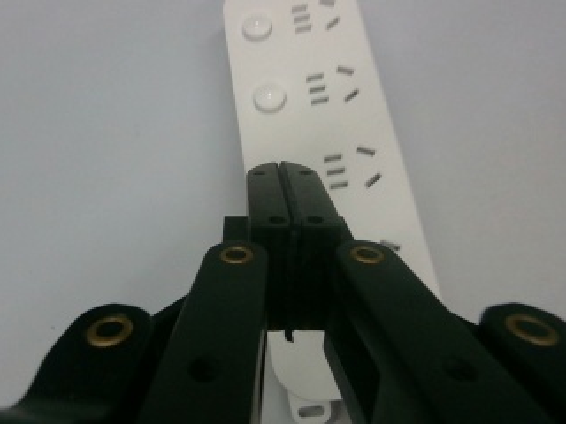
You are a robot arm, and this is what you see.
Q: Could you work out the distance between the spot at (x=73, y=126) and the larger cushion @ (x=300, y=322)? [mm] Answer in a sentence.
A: I can't find the larger cushion in this picture.
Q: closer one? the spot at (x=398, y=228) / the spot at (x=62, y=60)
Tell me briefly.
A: Should be the spot at (x=398, y=228).
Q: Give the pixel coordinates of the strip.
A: (x=315, y=89)
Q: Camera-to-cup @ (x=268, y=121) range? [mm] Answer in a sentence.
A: I can't find the cup in this picture.
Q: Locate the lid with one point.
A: This photo doesn't show any lid.
